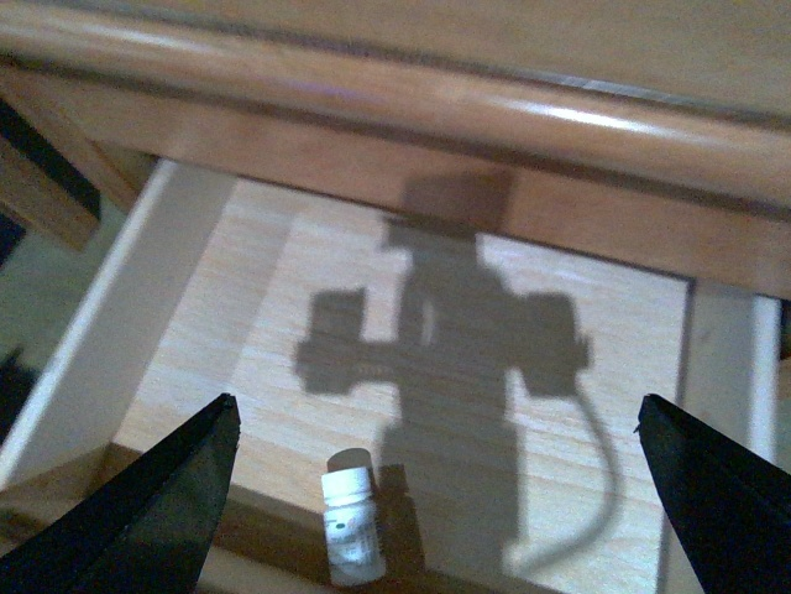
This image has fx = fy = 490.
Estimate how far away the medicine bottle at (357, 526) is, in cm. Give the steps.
True size ≈ 2.7 cm
Edges: (325, 530), (376, 524)
Size in pixels = √((376 − 325)² + (530 − 524)²) = 51 px
Distance = focal length × true size ÷ size in pixels = 490 × 2.7 ÷ 51 = 25.9 cm
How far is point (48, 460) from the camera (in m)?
0.253
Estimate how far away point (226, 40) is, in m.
0.139
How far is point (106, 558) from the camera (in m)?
0.061
